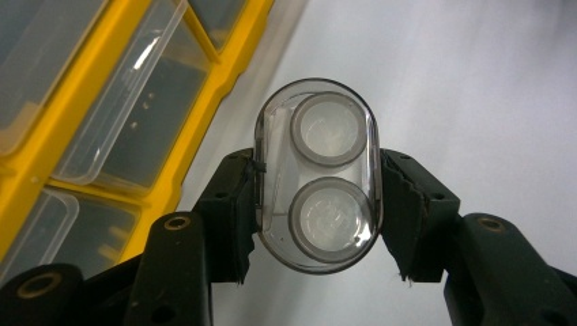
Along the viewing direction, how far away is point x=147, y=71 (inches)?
6.1 in.

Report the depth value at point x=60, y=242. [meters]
0.136 m.

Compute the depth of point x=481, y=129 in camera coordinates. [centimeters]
21.9 cm.

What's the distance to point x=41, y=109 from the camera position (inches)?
4.8 in.

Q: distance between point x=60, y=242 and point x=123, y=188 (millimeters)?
52 mm.

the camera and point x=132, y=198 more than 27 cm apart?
Nope.

